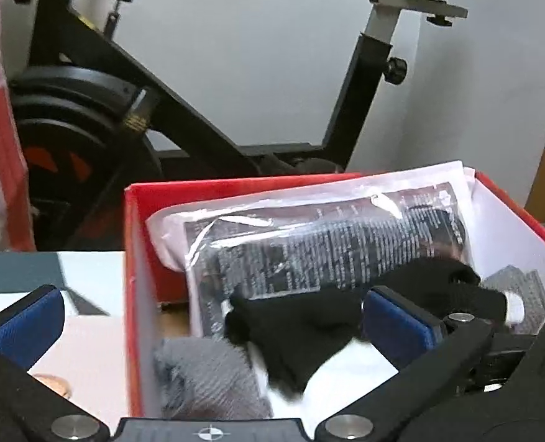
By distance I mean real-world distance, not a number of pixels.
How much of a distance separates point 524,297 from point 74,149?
2.447ft

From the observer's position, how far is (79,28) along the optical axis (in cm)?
67.8

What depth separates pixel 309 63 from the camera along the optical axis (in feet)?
3.468

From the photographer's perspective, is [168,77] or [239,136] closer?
[168,77]

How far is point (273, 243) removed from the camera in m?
0.326

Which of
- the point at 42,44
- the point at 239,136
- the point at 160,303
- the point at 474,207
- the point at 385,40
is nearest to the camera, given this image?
the point at 160,303

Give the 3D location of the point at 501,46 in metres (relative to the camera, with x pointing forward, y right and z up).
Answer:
(0.768, 0.450, 0.318)

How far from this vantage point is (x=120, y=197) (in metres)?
0.839

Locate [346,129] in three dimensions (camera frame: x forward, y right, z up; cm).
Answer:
(87.5, 14.4, 17.3)

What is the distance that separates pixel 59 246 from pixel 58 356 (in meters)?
0.594

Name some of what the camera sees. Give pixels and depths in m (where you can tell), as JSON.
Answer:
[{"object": "clear plastic packet", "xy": [320, 240]}, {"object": "black exercise bike", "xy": [179, 113], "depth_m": 0.807}, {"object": "grey knit cloth", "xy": [209, 374]}, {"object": "black sock", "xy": [302, 333]}, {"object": "red box", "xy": [138, 259]}]

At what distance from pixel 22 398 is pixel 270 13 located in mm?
1046

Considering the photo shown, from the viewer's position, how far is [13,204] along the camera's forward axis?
0.640 metres

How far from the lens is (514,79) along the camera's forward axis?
74.4 cm

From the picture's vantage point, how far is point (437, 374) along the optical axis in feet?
0.252

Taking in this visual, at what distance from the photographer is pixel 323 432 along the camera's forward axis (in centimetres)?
6.2

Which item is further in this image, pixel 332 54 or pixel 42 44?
pixel 332 54

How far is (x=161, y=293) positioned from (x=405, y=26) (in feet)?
3.228
